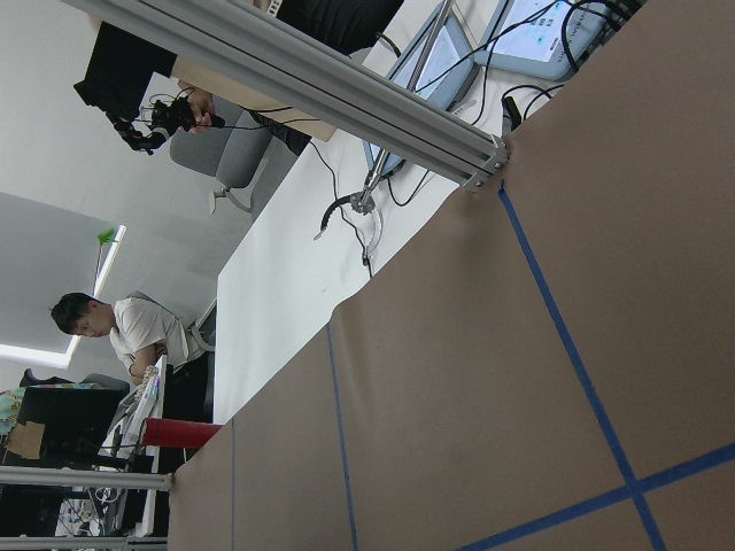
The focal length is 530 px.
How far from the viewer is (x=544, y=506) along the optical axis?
483 mm

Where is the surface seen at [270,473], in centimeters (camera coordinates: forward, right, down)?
(93.9, -17.4, 35.4)

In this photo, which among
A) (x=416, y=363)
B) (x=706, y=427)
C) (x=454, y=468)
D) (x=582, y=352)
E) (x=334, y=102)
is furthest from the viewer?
(x=416, y=363)

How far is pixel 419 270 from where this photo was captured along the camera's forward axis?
72.2 cm

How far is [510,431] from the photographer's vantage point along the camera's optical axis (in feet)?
1.753

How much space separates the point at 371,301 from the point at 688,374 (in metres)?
0.463

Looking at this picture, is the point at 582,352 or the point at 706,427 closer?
the point at 706,427

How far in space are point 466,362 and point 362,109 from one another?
30.1 centimetres

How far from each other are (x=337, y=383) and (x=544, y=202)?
0.431 meters

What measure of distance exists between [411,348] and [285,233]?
809mm

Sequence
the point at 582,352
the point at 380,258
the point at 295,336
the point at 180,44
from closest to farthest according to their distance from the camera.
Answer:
1. the point at 180,44
2. the point at 582,352
3. the point at 380,258
4. the point at 295,336

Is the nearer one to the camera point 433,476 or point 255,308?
point 433,476

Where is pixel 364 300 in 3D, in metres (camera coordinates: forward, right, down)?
(0.819, -0.007, 0.041)

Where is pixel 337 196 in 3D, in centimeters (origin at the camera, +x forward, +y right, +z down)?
(122.1, -7.3, -17.7)

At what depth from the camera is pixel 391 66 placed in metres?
1.151

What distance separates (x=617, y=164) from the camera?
0.507 m

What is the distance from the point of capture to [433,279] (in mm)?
692

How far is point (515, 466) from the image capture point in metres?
0.520

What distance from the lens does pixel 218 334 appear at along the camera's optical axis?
1.665 metres

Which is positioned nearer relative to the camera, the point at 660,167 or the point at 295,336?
the point at 660,167

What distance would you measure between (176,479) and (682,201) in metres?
1.311

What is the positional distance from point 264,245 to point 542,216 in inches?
42.32

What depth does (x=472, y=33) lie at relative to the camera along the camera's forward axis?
3.050 feet
